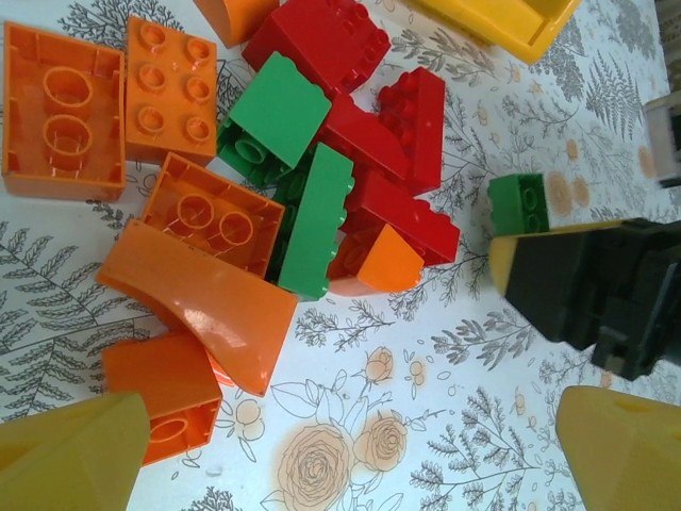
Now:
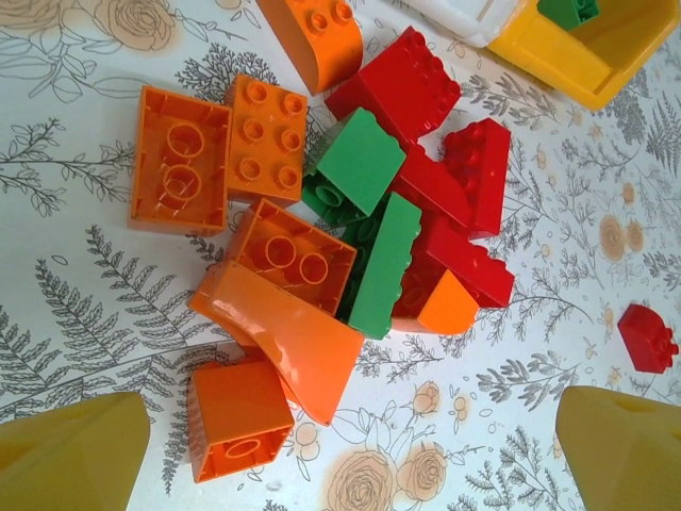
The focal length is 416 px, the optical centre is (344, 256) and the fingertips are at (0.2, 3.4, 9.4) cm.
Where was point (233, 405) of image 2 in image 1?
[149, 382]
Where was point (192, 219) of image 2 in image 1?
[82, 177]
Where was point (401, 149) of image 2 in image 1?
[326, 97]
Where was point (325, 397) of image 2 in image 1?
[256, 365]
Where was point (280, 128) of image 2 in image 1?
[185, 76]
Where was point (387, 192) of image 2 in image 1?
[313, 142]
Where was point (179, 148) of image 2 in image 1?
[60, 96]
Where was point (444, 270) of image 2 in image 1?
[383, 225]
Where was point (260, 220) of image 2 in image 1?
[169, 178]
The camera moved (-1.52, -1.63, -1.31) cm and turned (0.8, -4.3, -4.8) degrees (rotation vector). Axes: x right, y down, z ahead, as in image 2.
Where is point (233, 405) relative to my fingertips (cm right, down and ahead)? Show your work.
In image 1: (149, 382)
Lens distortion: small
Without the rotation = (149, 382) rotated by (-0.8, 4.3, 4.8) degrees = (175, 369)
Shift in x = 175 - 233 = -58 px
Pixels from centre = 175 - 344 = -169 px
Depth = (focal length * move right - pixels from centre * move ahead) / shift = (416 * (-1.52) - (-169) * (-1.31)) / (-58) = (-632.32 - 221.39) / (-58) = -853.71 / (-58) = 14.7 cm
Right of the camera = (x - centre x) * depth / focal length = (233 - 344) * 14.7 / 416 = -3.9 cm
Down from the camera = (y - centre y) * depth / focal length = (405 - 256) * 14.7 / 416 = 5.3 cm
Offset = (right, down, depth) - fingertips = (-3.9, 5.3, 14.7) - (0.2, 3.4, 9.4) = (-4.1, 1.9, 5.3) cm
Would the fingertips close on that exact spot? no
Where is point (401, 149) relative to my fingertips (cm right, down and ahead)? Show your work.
In image 1: (326, 97)
Lens distortion: small
Without the rotation = (326, 97) rotated by (-0.8, 4.3, 4.8) degrees = (370, 104)
Shift in y = 104 - 149 = -45 px
Pixels from centre = 104 - 256 = -152 px
Depth = (focal length * move down - pixels from centre * move ahead) / shift = (416 * (-1.63) - (-152) * (-1.31)) / (-45) = (-678.08 - 199.12) / (-45) = -877.2 / (-45) = 19.5 cm
Right of the camera = (x - centre x) * depth / focal length = (401 - 344) * 19.5 / 416 = 2.7 cm
Down from the camera = (y - centre y) * depth / focal length = (149 - 256) * 19.5 / 416 = -5.0 cm
Offset = (right, down, depth) - fingertips = (2.7, -5.0, 19.5) - (0.2, 3.4, 9.4) = (2.5, -8.4, 10.1) cm
Would the fingertips close on that exact spot? no
